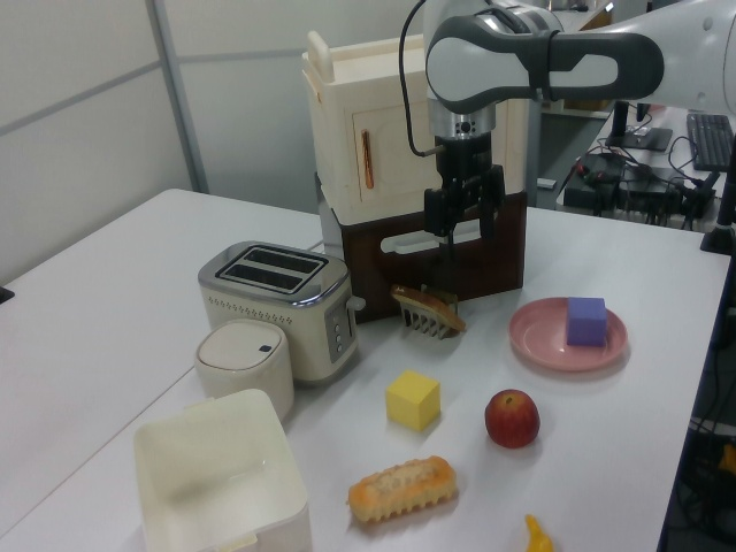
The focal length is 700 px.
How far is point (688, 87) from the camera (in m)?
0.643
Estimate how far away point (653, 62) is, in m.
0.636
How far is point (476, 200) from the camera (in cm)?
97.2
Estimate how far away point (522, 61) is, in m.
0.701
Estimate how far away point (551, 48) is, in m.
0.681
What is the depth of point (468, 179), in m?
0.949
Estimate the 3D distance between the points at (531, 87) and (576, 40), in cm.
6.4
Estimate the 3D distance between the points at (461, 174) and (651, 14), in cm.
32.1
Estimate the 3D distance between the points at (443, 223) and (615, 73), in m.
0.331
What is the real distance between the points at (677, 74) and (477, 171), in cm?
31.8
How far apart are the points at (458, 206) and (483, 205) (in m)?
0.085
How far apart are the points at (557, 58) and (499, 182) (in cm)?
32.7
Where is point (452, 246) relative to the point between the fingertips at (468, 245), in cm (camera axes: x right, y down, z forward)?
-2.8, 0.3, -4.3
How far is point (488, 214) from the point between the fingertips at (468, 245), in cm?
5.5
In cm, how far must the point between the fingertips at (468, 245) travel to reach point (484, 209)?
5.9
